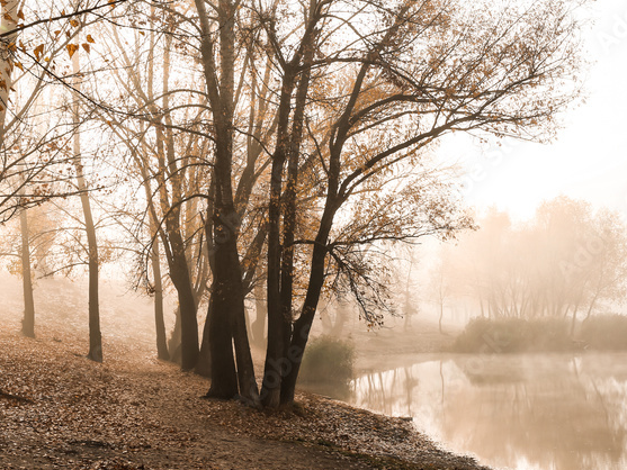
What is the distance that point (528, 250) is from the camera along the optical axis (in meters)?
51.3

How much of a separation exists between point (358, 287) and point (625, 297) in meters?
42.6

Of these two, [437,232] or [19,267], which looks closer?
[437,232]

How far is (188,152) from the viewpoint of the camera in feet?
56.6

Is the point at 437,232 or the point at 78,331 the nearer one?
the point at 437,232

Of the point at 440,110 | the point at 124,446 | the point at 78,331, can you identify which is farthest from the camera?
the point at 78,331

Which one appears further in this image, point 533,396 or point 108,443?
point 533,396

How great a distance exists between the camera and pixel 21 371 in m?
15.9

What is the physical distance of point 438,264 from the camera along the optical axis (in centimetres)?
6528

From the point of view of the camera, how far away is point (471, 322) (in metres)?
41.5

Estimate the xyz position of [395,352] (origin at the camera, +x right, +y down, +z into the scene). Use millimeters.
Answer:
(5494, 7743, 41471)

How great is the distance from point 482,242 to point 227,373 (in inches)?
1709

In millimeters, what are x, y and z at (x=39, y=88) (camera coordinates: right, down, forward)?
(-5242, -2843, 12252)

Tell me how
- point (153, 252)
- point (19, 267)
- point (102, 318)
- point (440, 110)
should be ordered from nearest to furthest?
1. point (440, 110)
2. point (153, 252)
3. point (19, 267)
4. point (102, 318)

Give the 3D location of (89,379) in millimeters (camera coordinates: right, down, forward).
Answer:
(-5650, 3647, 16475)

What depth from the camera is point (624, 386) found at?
1050 inches

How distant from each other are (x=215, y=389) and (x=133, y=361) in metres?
8.86

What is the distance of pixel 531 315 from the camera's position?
49641 mm

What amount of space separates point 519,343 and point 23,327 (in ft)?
94.5

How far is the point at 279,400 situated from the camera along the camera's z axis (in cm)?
1549

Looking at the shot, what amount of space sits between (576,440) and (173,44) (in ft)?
48.8

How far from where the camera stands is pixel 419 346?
43.5 meters

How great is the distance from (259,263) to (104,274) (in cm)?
3200
